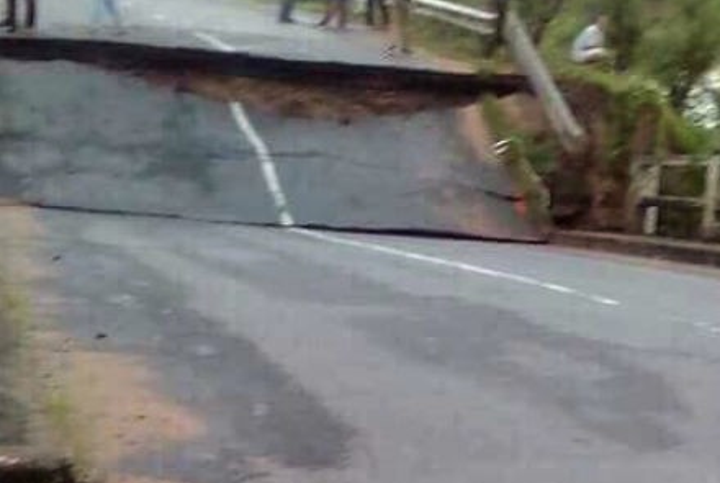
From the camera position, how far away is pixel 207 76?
20.1m

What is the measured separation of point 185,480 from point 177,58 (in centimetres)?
1574

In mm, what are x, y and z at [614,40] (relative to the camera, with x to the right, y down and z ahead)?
(4885, -3858, 28018)

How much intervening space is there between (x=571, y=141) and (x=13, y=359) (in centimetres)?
1528

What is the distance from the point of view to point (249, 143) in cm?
1875

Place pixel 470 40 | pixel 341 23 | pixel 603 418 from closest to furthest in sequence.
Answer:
pixel 603 418 < pixel 470 40 < pixel 341 23

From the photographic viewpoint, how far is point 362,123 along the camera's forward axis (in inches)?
782

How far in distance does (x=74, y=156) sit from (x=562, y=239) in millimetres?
6126

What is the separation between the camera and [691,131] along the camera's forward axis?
70.4 feet

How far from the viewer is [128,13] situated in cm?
2667

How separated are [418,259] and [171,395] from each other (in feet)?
23.2

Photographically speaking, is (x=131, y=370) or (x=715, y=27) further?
(x=715, y=27)

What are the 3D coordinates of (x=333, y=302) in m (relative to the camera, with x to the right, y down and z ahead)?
(-0.17, 0.39, 9.37)

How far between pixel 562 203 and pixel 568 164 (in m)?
0.54

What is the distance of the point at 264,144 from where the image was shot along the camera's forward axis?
18.7 meters

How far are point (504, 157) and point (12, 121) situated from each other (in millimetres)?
6343

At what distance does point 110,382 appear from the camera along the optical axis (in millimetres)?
6140

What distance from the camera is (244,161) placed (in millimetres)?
18206

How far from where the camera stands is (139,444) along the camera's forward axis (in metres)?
5.06

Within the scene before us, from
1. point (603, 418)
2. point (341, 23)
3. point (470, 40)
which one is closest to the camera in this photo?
point (603, 418)

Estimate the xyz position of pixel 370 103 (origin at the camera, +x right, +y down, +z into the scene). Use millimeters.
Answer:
(149, -1905, 20272)

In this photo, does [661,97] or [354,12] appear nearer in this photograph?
[661,97]

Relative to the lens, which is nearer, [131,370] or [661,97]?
[131,370]
